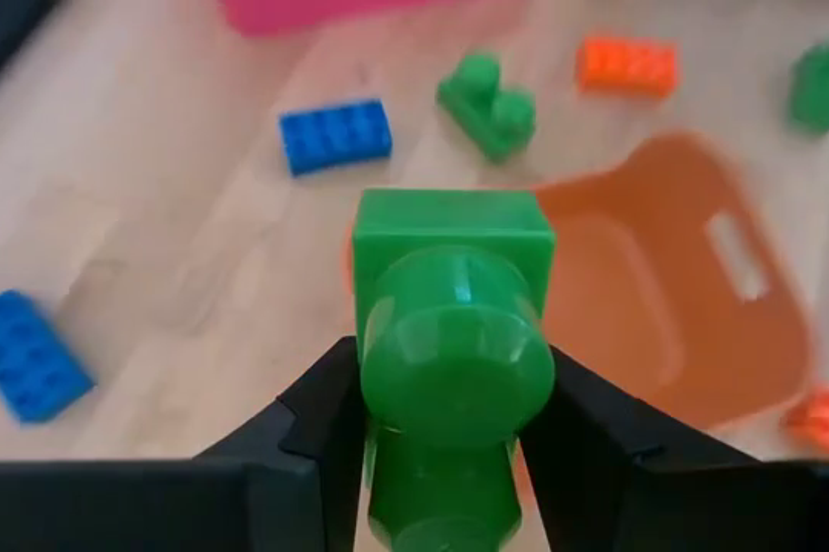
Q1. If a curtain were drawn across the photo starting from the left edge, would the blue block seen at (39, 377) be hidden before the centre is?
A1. Yes

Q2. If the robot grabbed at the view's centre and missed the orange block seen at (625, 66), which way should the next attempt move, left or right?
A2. Right

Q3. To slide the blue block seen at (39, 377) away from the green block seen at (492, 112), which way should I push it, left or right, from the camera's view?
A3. Left

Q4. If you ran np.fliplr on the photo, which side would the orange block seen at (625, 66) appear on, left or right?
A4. Left

